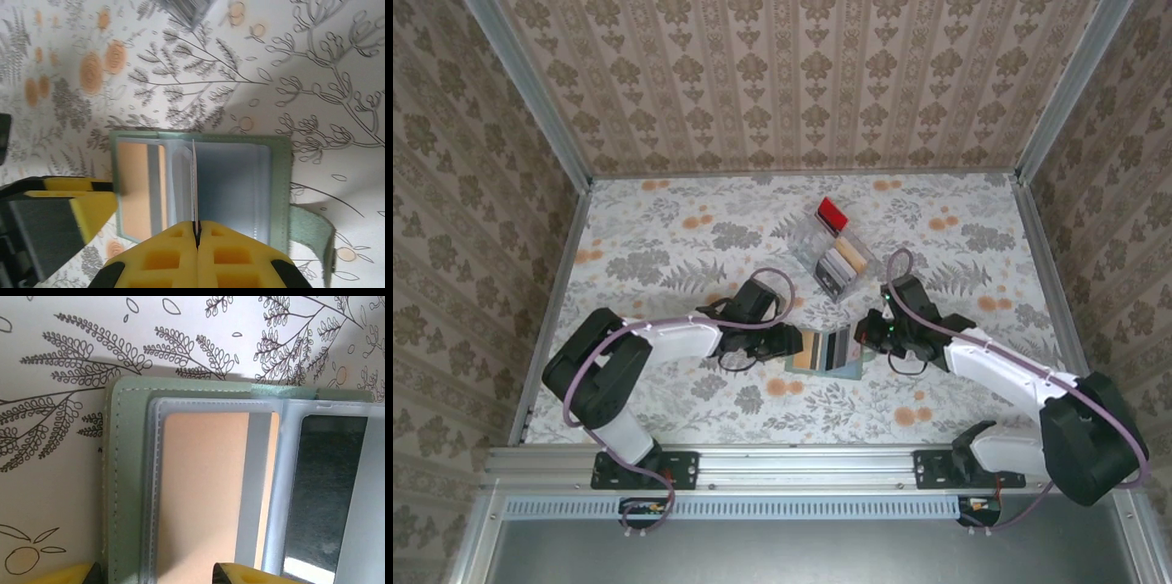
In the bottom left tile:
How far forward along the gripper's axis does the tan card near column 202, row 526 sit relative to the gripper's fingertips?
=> 1.6 centimeters
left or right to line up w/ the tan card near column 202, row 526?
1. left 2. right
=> 2
